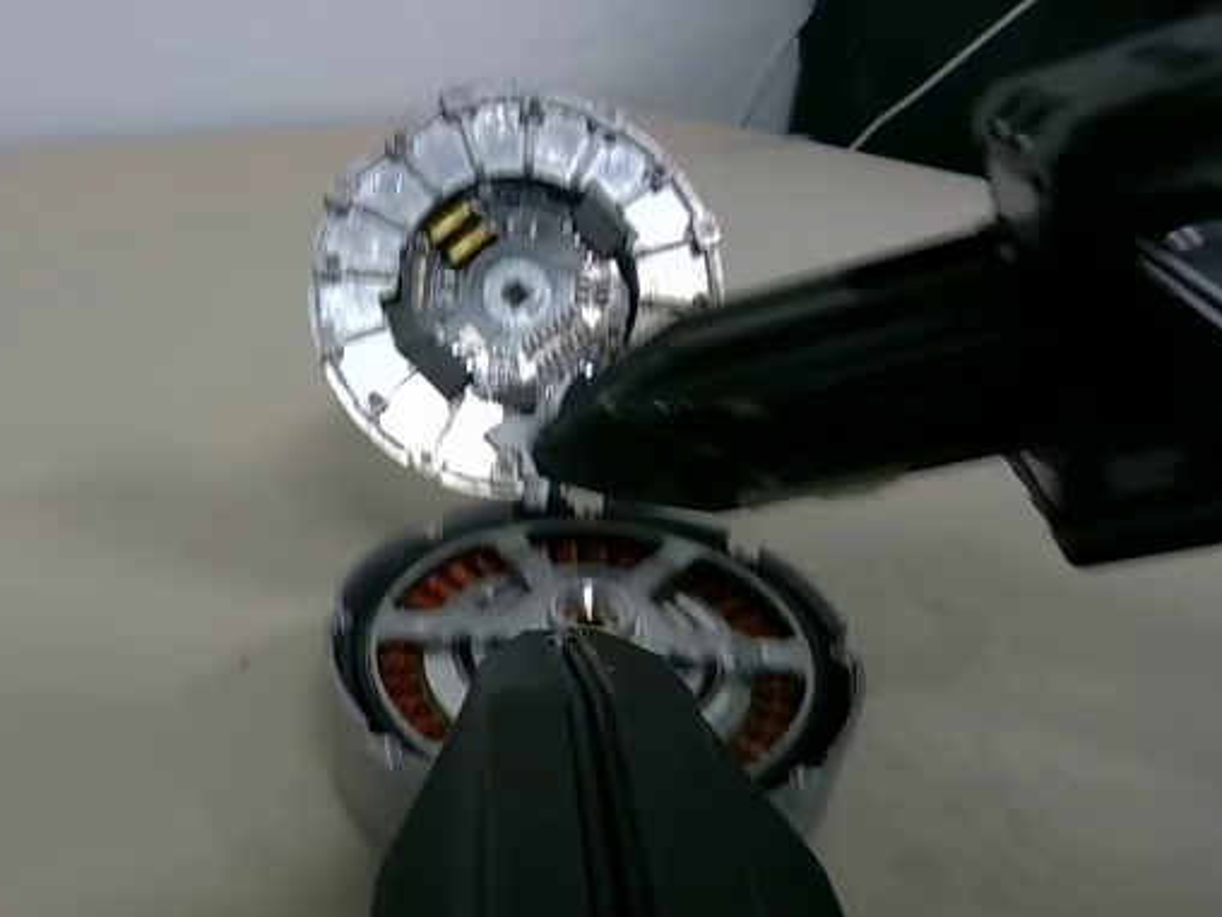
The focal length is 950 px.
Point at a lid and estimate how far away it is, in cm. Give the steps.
Position in the image: (520, 239)
Opposite edges: (353, 417), (637, 130)
Span in pixels = √((637 − 353)² + (417 − 130)²) = 404 px
Real span ≈ 8.2 cm
Depth = focal length × real span ÷ span in pixels = 950 × 8.2 ÷ 404 = 19.3 cm
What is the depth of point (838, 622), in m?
0.169
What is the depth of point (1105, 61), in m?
0.114
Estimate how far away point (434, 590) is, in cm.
17.6
